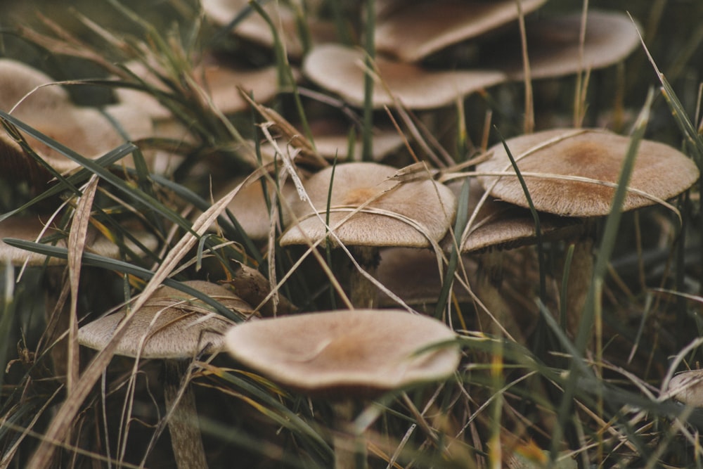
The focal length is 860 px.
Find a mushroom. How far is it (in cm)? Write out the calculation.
Location: (393, 79)
Opposite edges: (303, 69), (502, 81)
Apparent size = sqrt((502 - 303)^2 + (81 - 69)^2) = 199 px
Physical size: about 6.7 cm
Depth = focal length * physical size / apparent size = 860 * 6.7 / 199 = 29.0 cm
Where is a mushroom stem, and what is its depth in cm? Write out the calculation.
Location: (578, 283)
Opposite edges: (571, 335), (586, 237)
Apparent size = sqrt((586 - 571)^2 + (335 - 237)^2) = 99 px
Physical size: about 2.8 cm
Depth = focal length * physical size / apparent size = 860 * 2.8 / 99 = 24.3 cm
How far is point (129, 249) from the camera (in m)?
0.22
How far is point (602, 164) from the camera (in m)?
0.22
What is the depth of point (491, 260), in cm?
24.5
